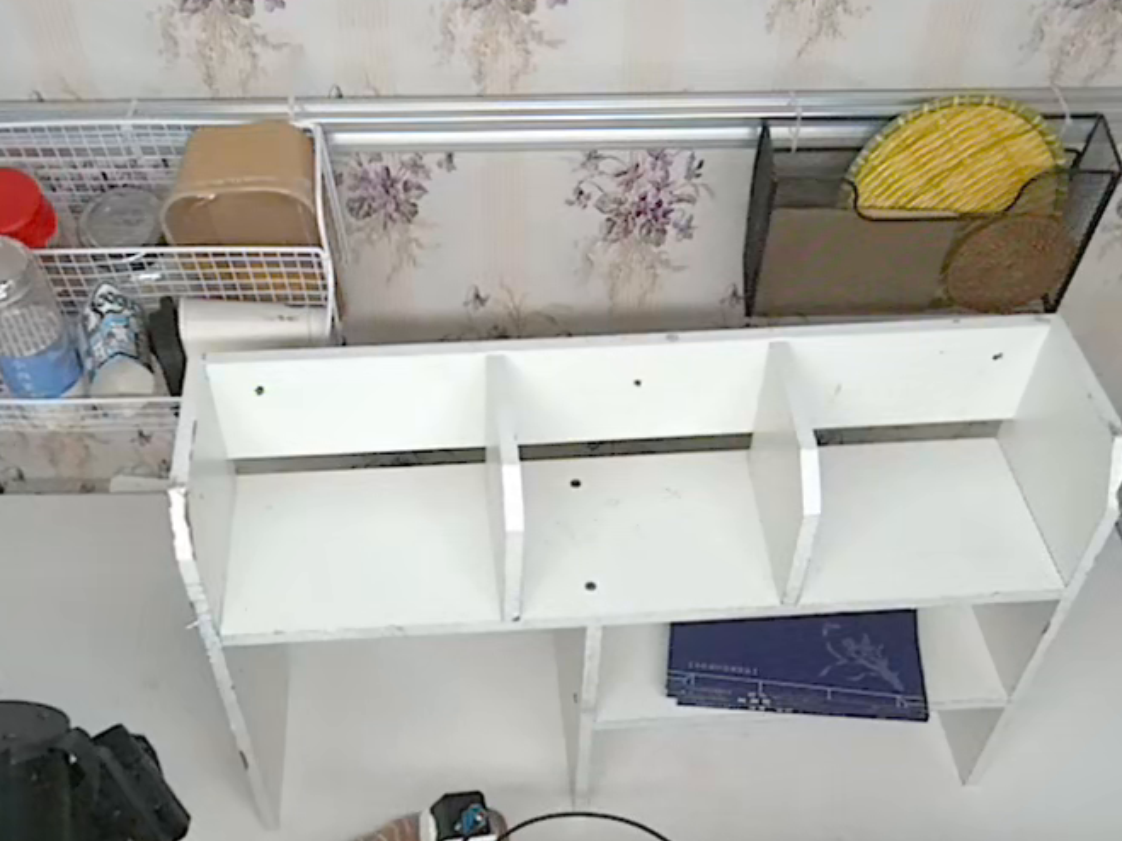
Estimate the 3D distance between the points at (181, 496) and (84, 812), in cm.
20.3
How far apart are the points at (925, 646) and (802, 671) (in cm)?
11.3
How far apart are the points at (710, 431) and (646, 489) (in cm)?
6.1
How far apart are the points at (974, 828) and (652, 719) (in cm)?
29.0
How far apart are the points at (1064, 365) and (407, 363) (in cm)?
43.2
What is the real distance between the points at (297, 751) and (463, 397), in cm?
38.2
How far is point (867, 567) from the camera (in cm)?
84.1
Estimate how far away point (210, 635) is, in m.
0.790
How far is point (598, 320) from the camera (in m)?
1.133
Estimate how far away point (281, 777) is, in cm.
101.7
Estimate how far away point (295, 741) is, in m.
1.046
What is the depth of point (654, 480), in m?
0.890
